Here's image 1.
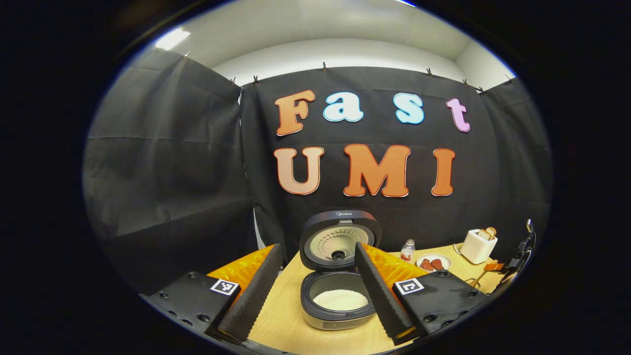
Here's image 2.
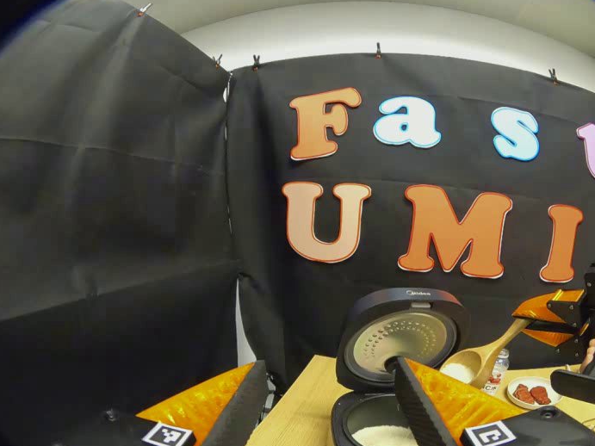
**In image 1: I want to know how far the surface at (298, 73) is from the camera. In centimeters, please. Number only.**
79.8

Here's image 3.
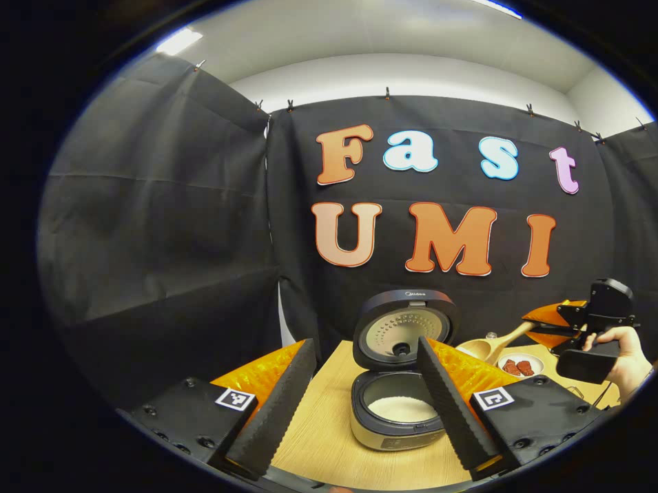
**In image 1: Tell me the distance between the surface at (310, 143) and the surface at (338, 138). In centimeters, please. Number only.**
15.0

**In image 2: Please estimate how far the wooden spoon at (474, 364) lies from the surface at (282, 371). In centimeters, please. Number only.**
97.5

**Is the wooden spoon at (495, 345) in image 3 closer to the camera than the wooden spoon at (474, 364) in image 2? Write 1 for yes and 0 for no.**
1

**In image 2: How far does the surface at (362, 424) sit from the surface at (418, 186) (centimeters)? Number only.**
71.8

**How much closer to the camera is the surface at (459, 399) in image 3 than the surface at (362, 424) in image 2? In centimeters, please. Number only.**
30.7

